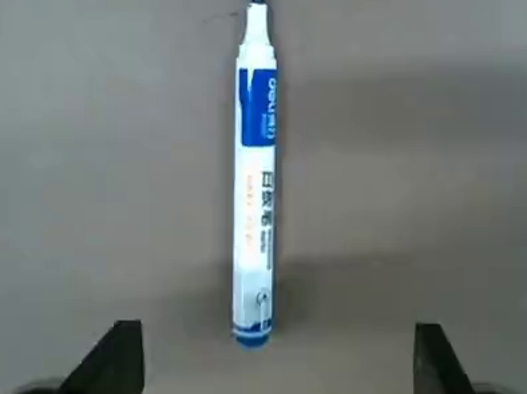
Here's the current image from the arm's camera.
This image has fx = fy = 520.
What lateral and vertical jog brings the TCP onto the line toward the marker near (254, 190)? 1.3 centimeters to the left and 3.7 centimeters up to line up with the marker near (254, 190).
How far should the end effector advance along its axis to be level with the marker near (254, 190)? 4.3 centimeters.
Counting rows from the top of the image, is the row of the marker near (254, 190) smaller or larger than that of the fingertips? The row number is smaller for the marker near (254, 190).
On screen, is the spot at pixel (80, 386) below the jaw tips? Yes.
